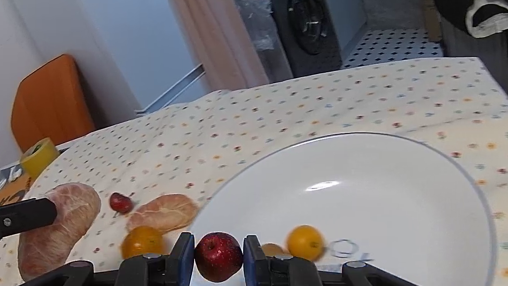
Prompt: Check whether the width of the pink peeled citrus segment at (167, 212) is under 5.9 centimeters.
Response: Yes.

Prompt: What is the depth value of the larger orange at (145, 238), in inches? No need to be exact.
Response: 11

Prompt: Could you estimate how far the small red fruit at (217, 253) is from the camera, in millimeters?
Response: 125

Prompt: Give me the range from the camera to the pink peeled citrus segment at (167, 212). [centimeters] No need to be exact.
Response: 31

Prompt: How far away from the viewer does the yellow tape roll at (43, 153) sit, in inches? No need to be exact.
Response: 22

